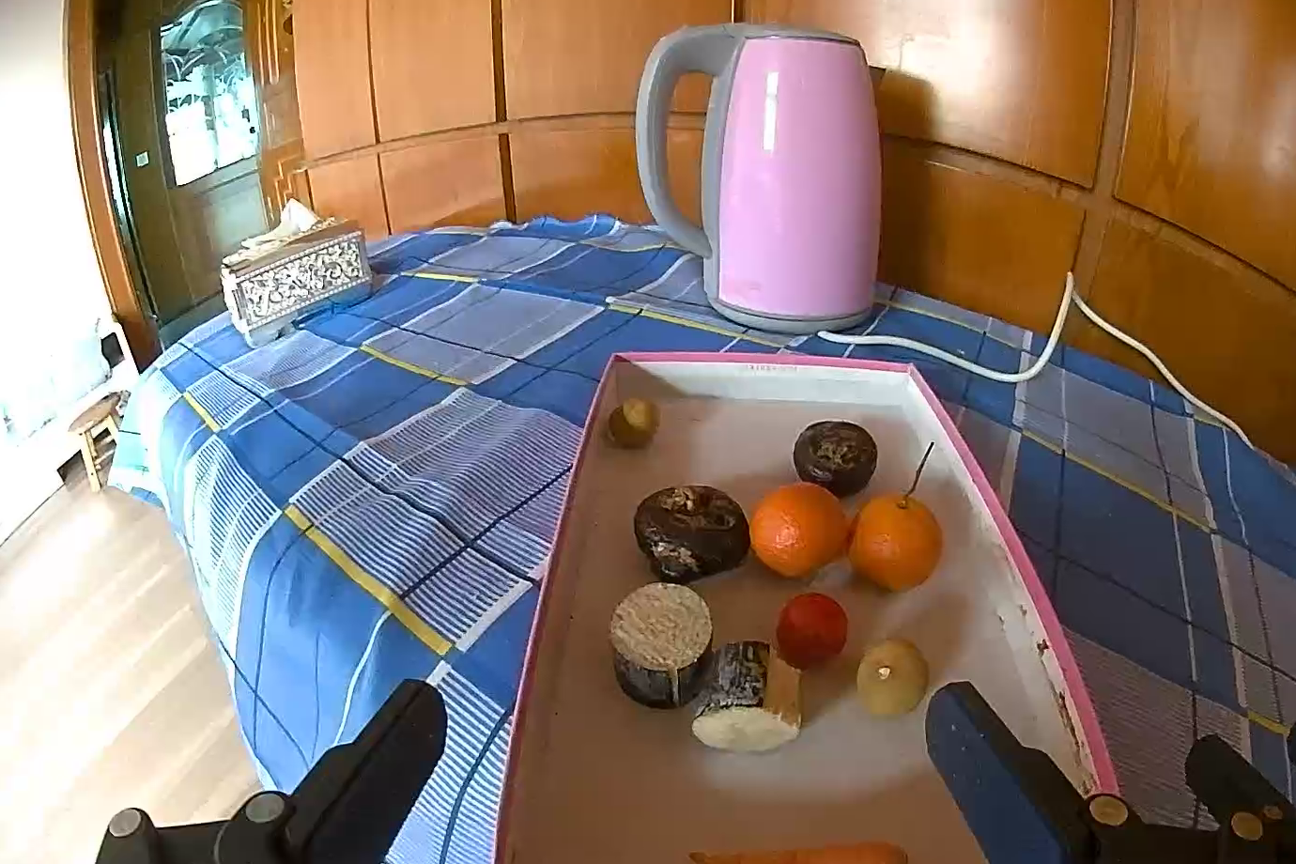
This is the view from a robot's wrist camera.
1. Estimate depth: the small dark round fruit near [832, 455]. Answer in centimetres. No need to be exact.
27 centimetres
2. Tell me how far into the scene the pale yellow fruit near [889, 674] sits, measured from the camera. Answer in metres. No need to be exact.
0.18 metres
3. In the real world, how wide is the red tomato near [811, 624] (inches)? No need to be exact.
1 inch
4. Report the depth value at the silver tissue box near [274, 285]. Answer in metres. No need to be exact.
0.47 metres
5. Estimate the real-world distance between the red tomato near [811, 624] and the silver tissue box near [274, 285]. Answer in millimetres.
622 millimetres
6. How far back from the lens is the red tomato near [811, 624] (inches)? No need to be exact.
8 inches
